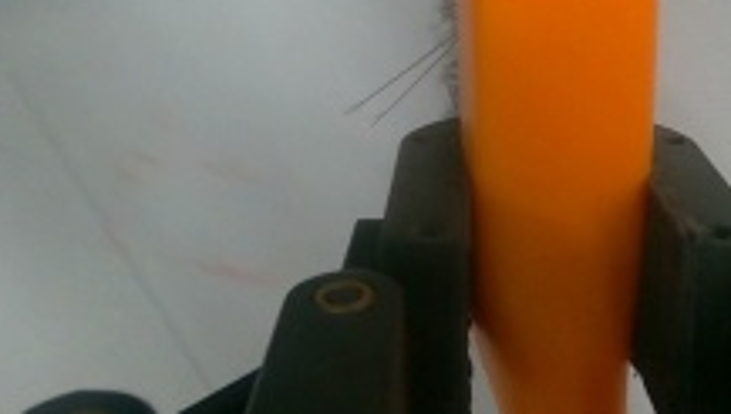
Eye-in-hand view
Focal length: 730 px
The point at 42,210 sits 0.19 m from the camera.
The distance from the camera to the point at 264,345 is 0.17 m.
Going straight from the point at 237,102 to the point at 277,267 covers 0.04 m.
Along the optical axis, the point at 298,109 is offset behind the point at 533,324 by 0.08 m.
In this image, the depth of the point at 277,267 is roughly 0.17 m.
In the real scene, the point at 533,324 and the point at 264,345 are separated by 0.09 m, point to point.
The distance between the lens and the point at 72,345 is 0.18 m.
